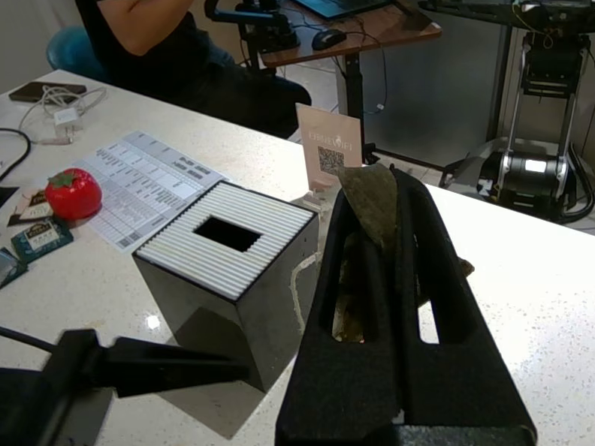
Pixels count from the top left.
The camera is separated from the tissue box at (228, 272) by 45.5 cm.
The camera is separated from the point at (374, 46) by 131.7 cm.
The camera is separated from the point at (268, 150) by 88.9 cm.
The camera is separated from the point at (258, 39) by 140.9 cm.
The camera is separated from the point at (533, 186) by 136.0 cm.
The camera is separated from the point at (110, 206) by 82.6 cm.
